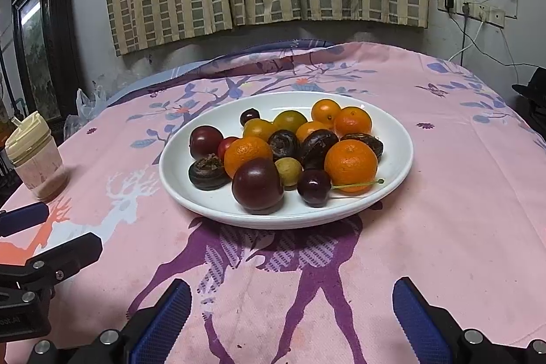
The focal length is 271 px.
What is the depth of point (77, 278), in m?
0.18
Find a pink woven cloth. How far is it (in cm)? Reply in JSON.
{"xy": [467, 215], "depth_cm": 20.3}
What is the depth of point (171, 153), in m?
0.26
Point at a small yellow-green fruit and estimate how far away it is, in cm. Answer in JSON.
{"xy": [289, 172], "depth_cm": 22.7}
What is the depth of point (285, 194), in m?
0.24
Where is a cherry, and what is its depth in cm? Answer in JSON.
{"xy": [314, 186], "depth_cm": 21.0}
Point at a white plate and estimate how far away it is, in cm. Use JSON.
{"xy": [397, 154], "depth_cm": 25.0}
